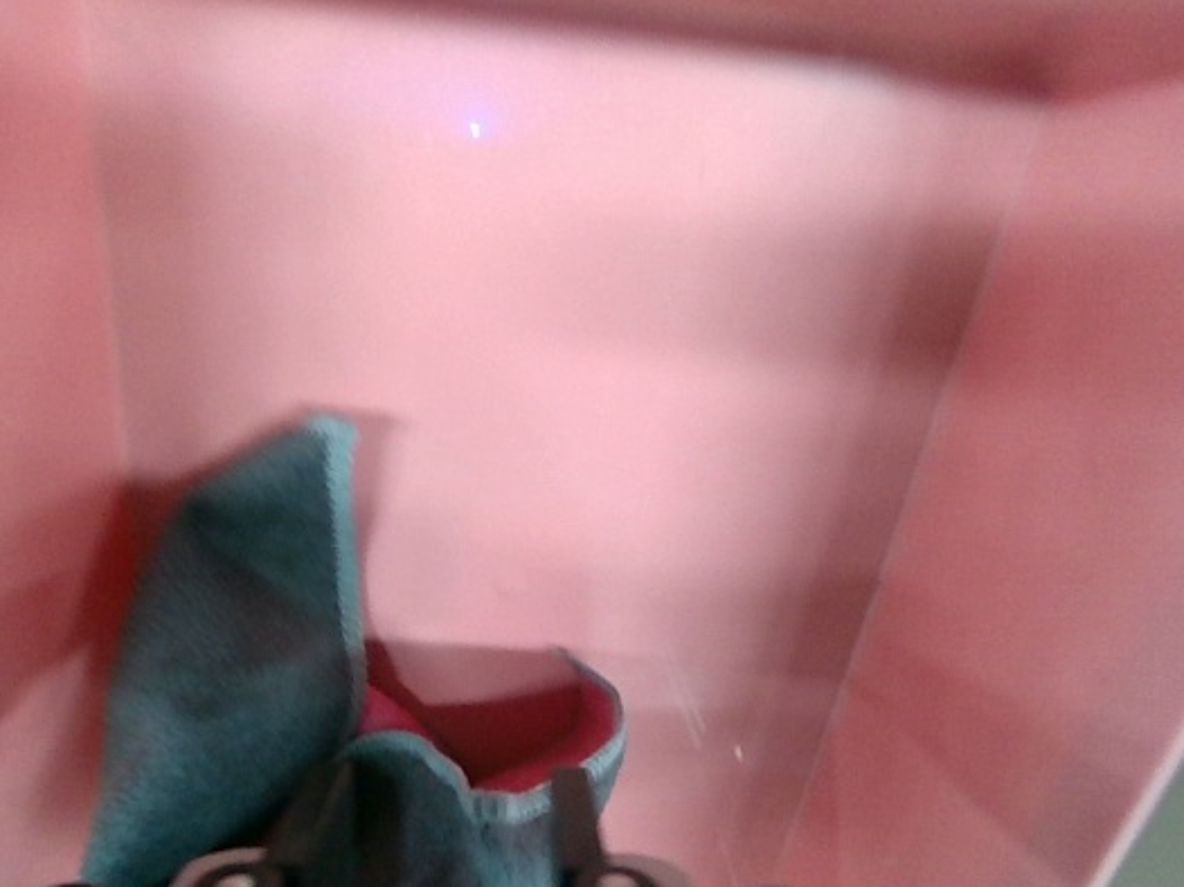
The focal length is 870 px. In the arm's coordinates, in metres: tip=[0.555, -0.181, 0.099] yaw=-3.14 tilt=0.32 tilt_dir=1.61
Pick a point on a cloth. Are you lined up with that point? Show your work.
Cloth: pixel (235, 631)
Spot straight below the gripper: (456, 786)
Gap right in the image ≈ -0.055 m
Gap up in the image ≈ 0.004 m
Image right, in the arm's axes = (cos(yaw), sin(yaw)) = (cos(-3.14), sin(-3.14)) = (-1.000, -0.002)
Image up, in the arm's axes = (-sin(yaw), cos(yaw)) = (0.002, -1.000)
Move = gap right × image right + gap up × image up = -0.055 × (-1.000, -0.002) + 0.004 × (0.002, -1.000) = (0.055, -0.004) m
Target = tip + move = (0.555, -0.181) + (0.055, -0.004) = (0.610, -0.185) m
Length of the move = √(0.055² + (-0.004)²) = 0.055 m
Lined up (within 0.02 m)? 0.055 ≥ 0.02, so no
